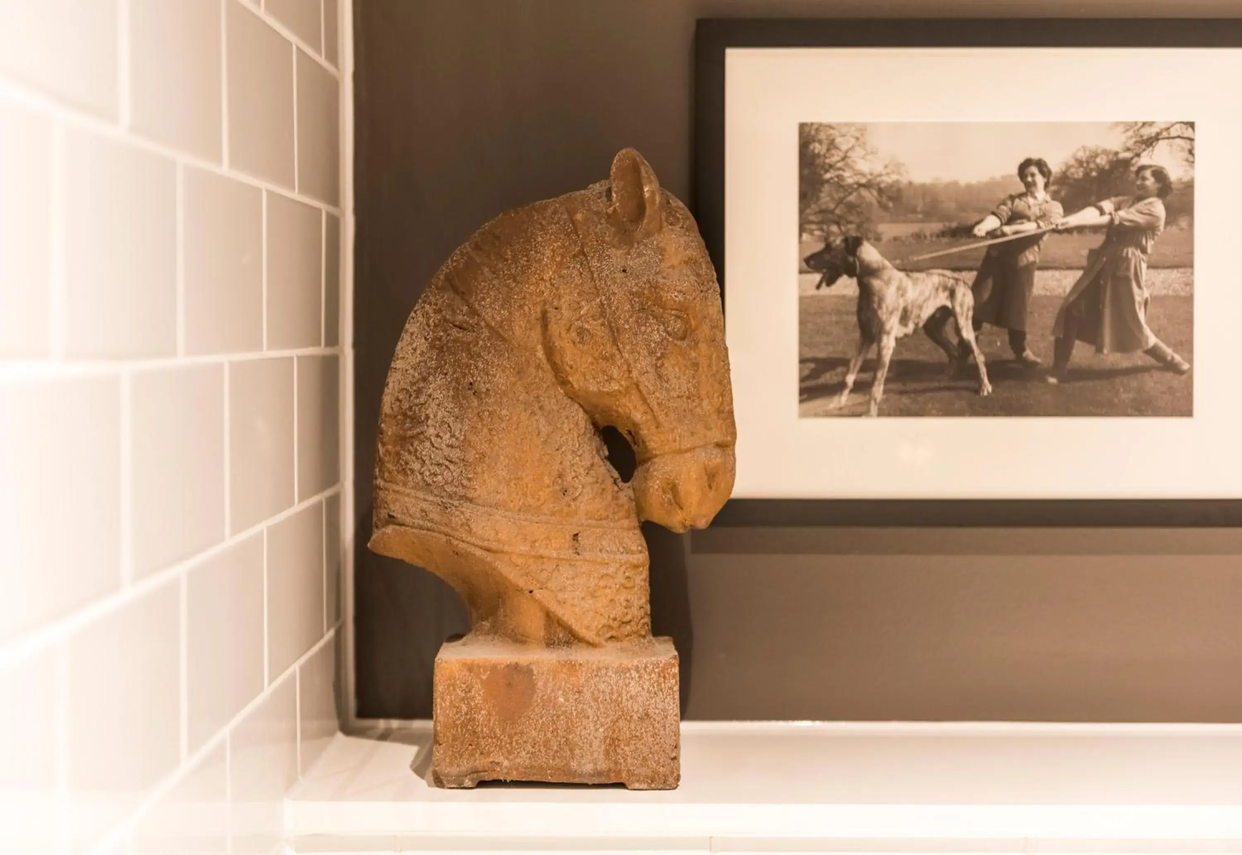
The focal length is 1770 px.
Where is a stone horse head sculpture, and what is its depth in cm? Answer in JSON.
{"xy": [545, 410], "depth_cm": 95.7}
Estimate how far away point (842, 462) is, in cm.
107.4
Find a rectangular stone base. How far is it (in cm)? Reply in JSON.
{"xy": [555, 714], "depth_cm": 95.1}
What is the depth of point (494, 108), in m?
1.07
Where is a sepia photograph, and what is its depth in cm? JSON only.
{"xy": [995, 270], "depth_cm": 106.3}
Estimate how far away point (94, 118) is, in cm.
75.4
